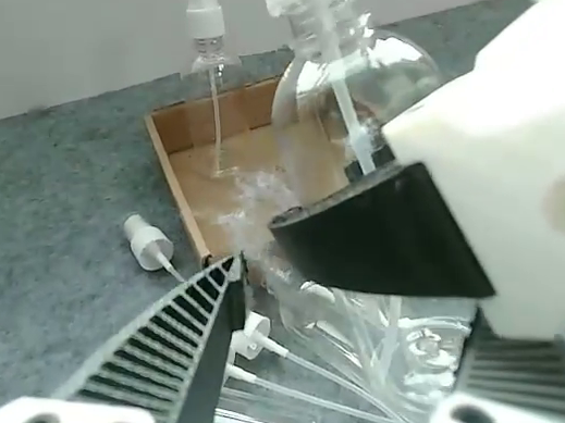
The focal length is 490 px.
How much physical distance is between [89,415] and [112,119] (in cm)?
43.4

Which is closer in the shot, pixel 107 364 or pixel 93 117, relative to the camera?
pixel 107 364

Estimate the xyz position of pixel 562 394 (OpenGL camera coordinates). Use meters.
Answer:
(0.043, -0.028, -0.078)

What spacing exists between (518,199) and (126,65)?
56.4cm

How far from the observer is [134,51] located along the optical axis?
1.834ft

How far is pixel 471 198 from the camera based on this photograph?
75 mm

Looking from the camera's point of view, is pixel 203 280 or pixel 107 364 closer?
pixel 107 364

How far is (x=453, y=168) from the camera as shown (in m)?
0.075

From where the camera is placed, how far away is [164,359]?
0.311ft

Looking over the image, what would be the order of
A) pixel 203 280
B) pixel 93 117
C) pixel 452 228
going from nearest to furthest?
pixel 452 228 → pixel 203 280 → pixel 93 117

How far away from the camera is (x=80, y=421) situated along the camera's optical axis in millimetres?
74

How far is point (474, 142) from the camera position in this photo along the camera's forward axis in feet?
0.234

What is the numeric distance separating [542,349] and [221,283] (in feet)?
0.232

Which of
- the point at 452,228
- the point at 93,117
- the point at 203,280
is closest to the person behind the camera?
the point at 452,228

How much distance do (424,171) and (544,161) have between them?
0.054 feet

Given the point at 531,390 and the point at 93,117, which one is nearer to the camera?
the point at 531,390

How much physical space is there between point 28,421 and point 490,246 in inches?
2.96

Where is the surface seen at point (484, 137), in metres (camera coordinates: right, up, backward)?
(0.028, 0.010, -0.070)

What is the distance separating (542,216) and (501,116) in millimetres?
15

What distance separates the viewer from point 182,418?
0.278 feet

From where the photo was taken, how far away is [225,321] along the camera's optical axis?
12.0 cm

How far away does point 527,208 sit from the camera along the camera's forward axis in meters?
0.071

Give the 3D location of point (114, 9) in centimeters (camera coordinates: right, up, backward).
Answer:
(-18.3, 22.1, -52.3)
